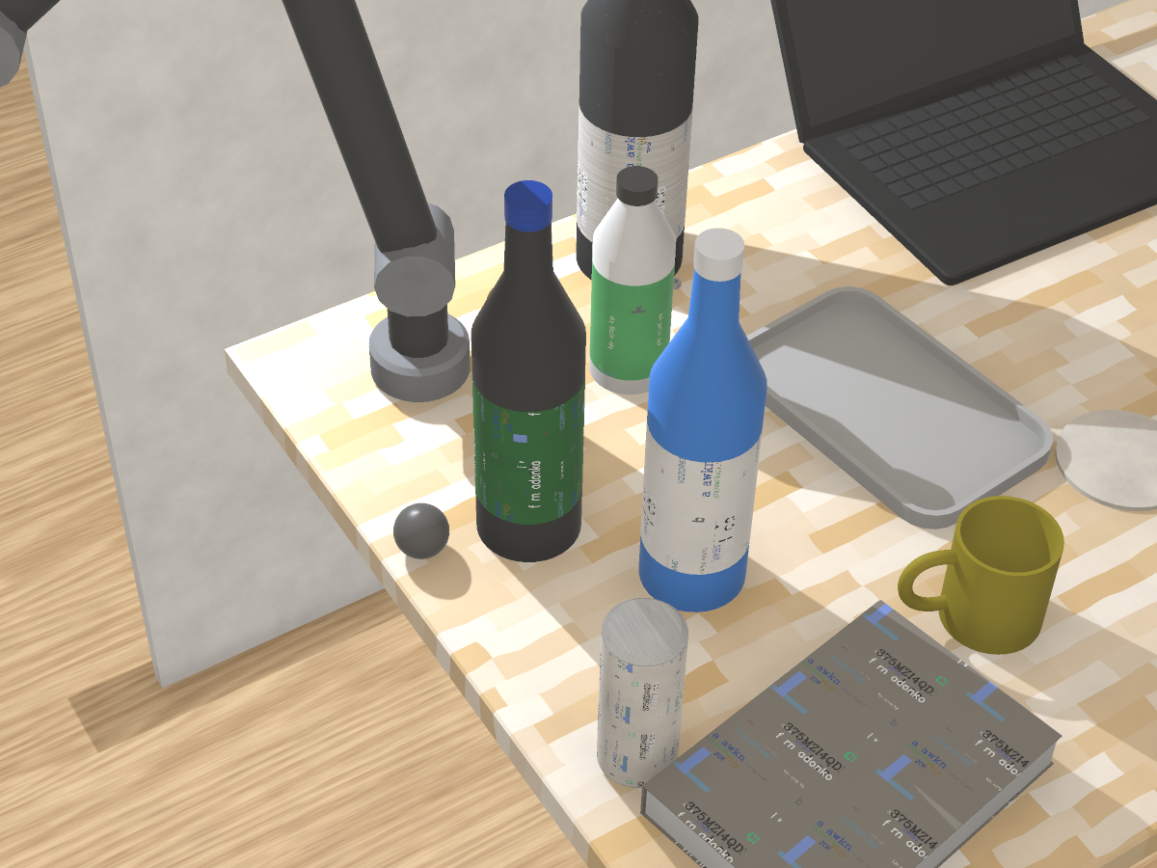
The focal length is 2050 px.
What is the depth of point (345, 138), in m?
1.406
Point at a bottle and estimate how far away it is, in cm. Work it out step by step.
Position in the image: (528, 393)
Edges: (472, 371), (584, 371)
Apparent size = 584 − 472 = 112 px
Physical size ≈ 7.4 cm
Distance from the camera = focal length × physical size / apparent size = 2050 × 7.4 / 112 = 135.4 cm
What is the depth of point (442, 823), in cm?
225.8
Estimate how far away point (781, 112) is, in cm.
234.5
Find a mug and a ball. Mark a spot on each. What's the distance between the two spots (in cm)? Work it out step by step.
Mug: at (986, 592), depth ≈ 136.3 cm
Ball: at (421, 530), depth ≈ 142.8 cm
Offset across the image ≈ 38.3 cm
Depth offset = 142.8 − 136.3 = 6.5 cm
Total distance = √(offset across the image² + depth offset²) = √(38.3² + 6.5²) = 38.8 cm
